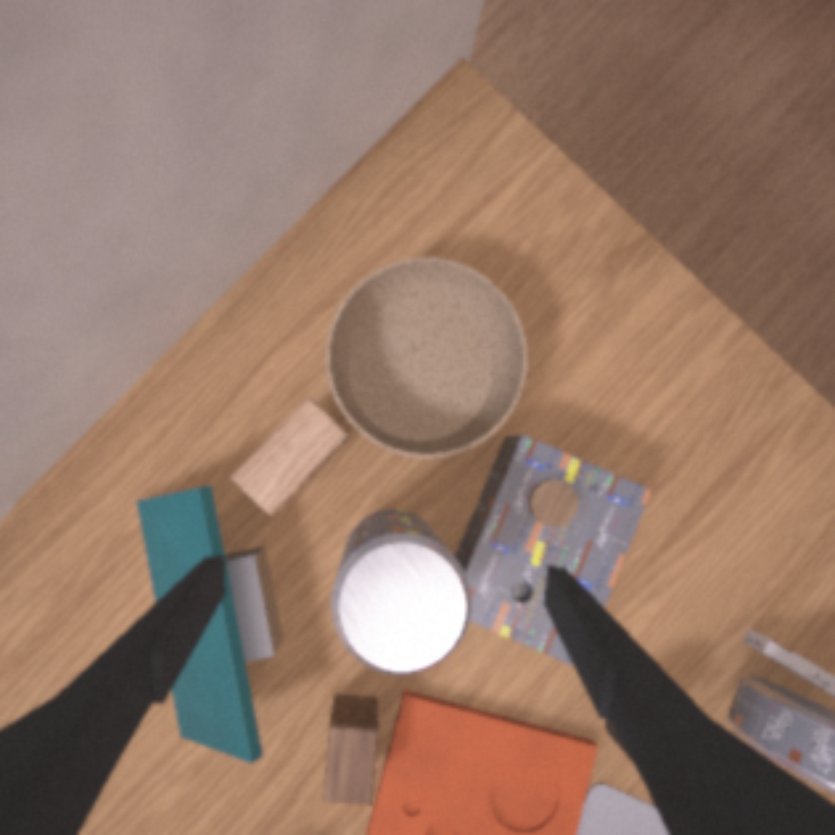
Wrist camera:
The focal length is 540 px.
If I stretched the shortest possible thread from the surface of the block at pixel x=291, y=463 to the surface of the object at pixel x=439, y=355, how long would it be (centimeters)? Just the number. 0.6
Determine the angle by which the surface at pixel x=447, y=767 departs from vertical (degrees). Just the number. 90
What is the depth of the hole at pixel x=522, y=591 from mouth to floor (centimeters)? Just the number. 1.2
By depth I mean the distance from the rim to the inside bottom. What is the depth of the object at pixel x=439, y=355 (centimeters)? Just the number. 4.6
